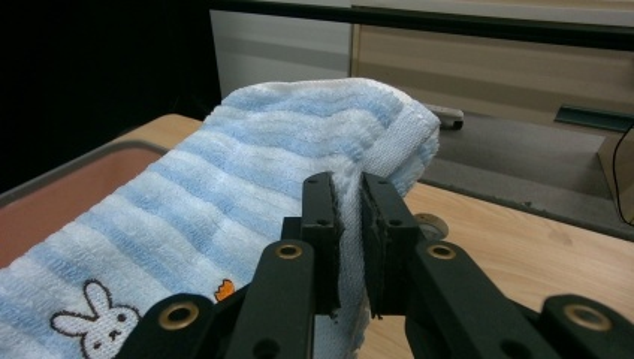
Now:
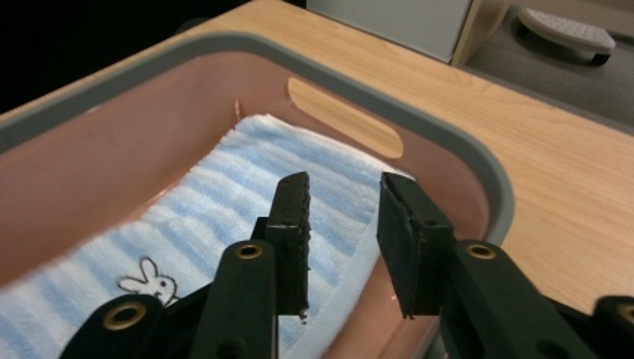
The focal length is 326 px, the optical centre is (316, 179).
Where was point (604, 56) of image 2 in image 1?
[459, 122]
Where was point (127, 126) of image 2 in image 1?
[74, 188]
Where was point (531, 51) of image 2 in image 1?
hidden
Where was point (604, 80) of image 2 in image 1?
[464, 139]
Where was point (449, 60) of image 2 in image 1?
hidden
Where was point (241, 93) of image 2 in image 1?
[138, 168]
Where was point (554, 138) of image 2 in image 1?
hidden
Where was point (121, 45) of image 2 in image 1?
[63, 156]
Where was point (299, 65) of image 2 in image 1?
[161, 150]
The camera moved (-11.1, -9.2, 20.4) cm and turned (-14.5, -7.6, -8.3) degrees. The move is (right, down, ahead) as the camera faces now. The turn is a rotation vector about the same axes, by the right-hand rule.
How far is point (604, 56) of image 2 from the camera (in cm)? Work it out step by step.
Match in image 1: (459, 122)
Lens distortion: small
Corrected for the turn = (459, 122) rotated by (14.5, 7.6, 8.3) degrees = (542, 52)
Parallax in x = 542 - 604 = -62 px
Pixels from centre = 542 - 316 = 226 px
Depth = (focal length * move right - pixels from centre * move ahead) / parallax = (326 * (-11.1) - 226 * 20.4) / (-62) = (-3618.6 - 4610.4) / (-62) = -8229 / (-62) = 132.7 cm
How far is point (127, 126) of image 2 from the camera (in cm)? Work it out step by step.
Match in image 1: (74, 188)
Lens distortion: small
Corrected for the turn = (74, 188) rotated by (14.5, 7.6, 8.3) degrees = (135, 76)
Parallax in y = 76 - 126 = -50 px
Pixels from centre = 76 - 179 = -103 px
Depth = (focal length * move down - pixels from centre * move ahead) / parallax = (326 * (-9.2) - (-103) * 20.4) / (-50) = (-2999.2 - (-2101.2)) / (-50) = -898 / (-50) = 18.0 cm
